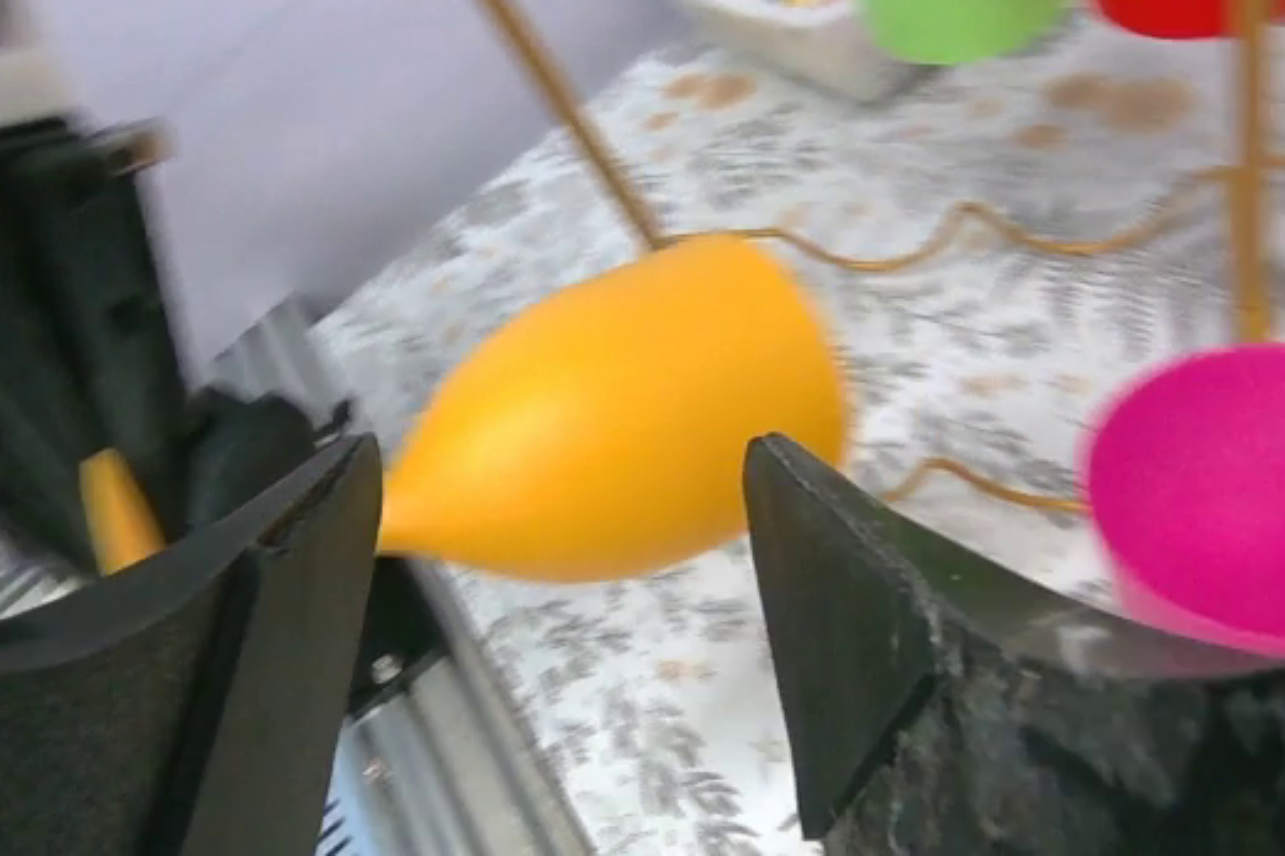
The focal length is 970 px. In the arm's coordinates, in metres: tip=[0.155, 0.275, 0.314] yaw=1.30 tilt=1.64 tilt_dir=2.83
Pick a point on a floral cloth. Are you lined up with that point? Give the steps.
Floral cloth: pixel (985, 353)
Where the gripper would land if lowered straight down: below the picture
Offset right in the picture ≈ 0.076 m
Offset up in the picture ≈ 0.238 m
Picture right, in the arm's axes = (cos(yaw), sin(yaw)) = (cos(1.30), sin(1.30)) = (0.267, 0.964)
Picture up, in the arm's axes = (-sin(yaw), cos(yaw)) = (-0.964, 0.267)
Move = offset right × picture right + offset up × picture up = 0.076 × (0.267, 0.964) + 0.238 × (-0.964, 0.267) = (-0.209, 0.137) m
New position = tip + move = (0.155, 0.275) + (-0.209, 0.137) = (-0.054, 0.412) m
Length of the move = √((-0.209)² + 0.137²) = 0.250 m
Lined up (within 0.02 m)? 0.250 ≥ 0.02, so no
